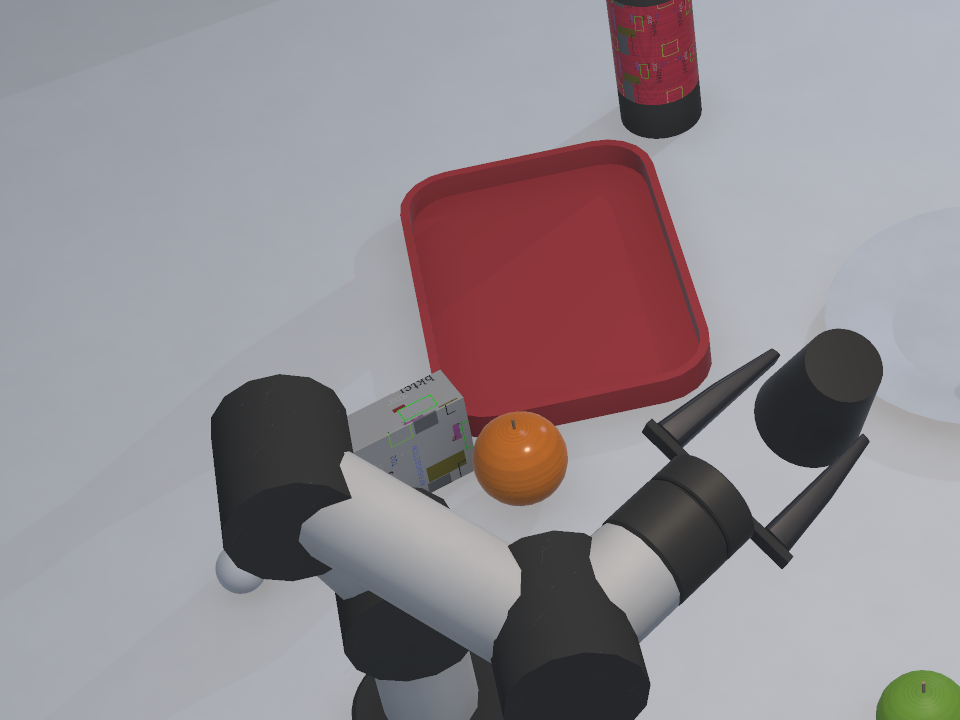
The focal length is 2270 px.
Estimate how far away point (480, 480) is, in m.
1.776
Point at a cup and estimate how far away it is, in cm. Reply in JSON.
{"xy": [819, 398], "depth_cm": 144.2}
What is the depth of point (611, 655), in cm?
133.0
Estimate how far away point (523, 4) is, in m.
2.275
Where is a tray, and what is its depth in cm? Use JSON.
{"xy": [555, 285], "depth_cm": 197.1}
